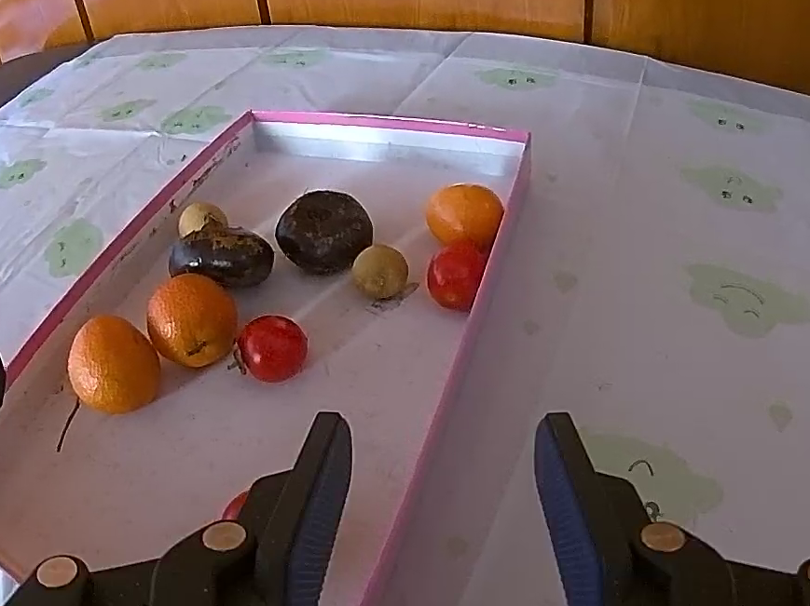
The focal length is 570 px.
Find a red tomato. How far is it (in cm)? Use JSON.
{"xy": [269, 345], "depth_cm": 22.0}
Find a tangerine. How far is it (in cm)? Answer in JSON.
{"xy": [109, 366], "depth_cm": 20.0}
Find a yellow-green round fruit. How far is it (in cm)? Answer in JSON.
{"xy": [378, 269], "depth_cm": 25.5}
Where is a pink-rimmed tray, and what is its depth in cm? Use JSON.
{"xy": [58, 476], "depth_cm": 19.5}
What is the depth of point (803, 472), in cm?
19.0
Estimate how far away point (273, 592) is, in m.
0.068
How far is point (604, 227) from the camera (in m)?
0.304
